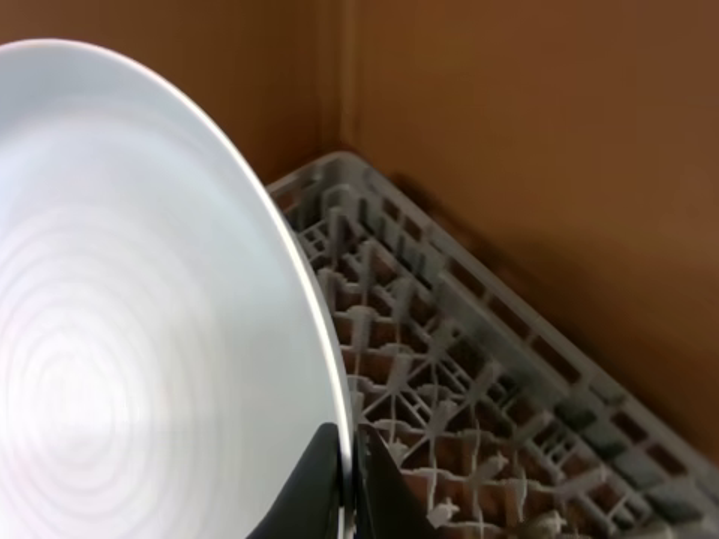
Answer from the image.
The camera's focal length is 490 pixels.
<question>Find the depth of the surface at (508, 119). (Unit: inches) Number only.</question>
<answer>14.9</answer>
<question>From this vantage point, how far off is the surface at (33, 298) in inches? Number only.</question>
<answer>6.6</answer>
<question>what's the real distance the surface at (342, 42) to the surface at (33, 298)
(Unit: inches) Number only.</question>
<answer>17.4</answer>
